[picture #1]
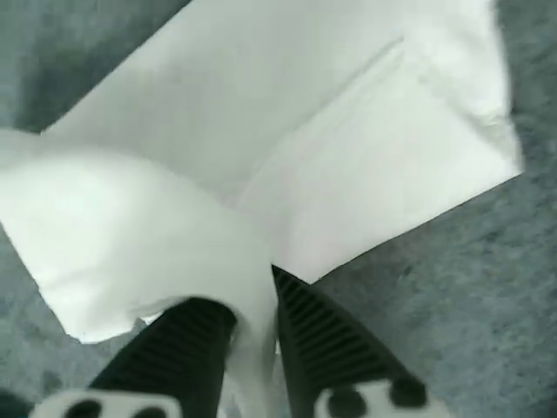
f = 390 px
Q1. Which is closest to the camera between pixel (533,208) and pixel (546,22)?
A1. pixel (546,22)

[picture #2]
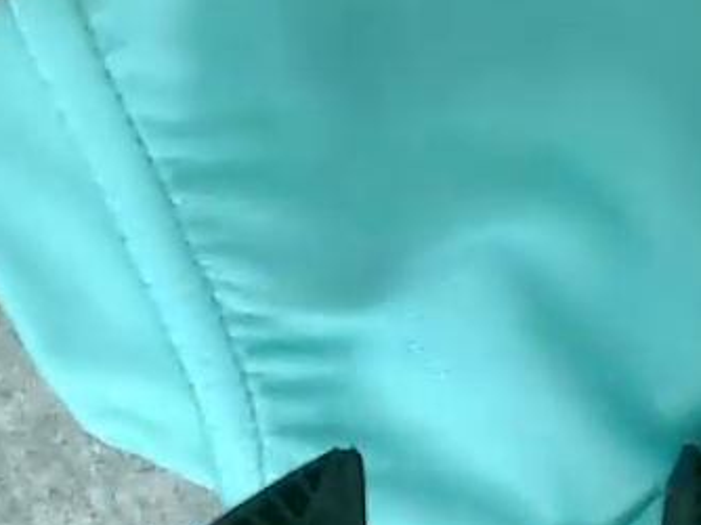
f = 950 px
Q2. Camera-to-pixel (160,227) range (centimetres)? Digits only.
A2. 15.4

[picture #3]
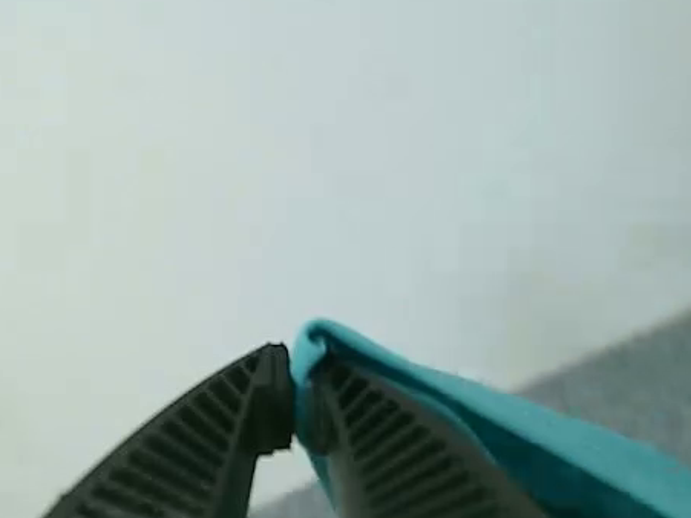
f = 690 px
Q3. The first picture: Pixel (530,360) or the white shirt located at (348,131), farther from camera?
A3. pixel (530,360)

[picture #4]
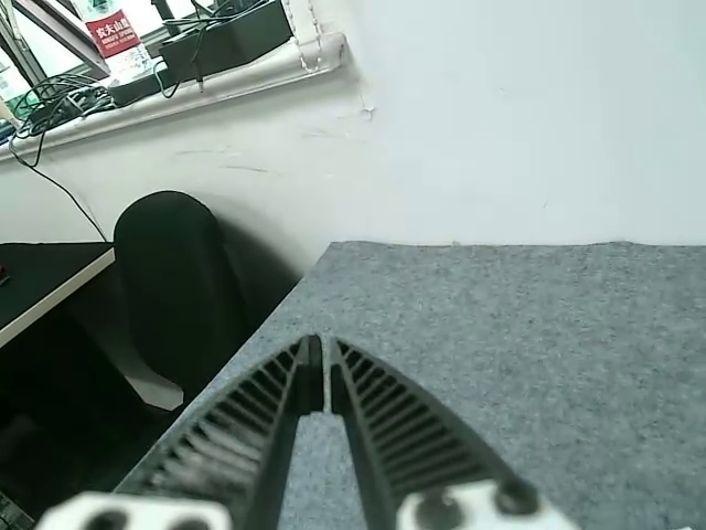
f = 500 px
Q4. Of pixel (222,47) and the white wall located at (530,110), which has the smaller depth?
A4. white wall located at (530,110)

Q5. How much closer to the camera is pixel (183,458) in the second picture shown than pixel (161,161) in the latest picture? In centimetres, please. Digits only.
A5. 68.8

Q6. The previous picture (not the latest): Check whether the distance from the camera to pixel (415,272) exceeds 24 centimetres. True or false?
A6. true

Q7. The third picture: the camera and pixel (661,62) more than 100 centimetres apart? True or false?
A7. false

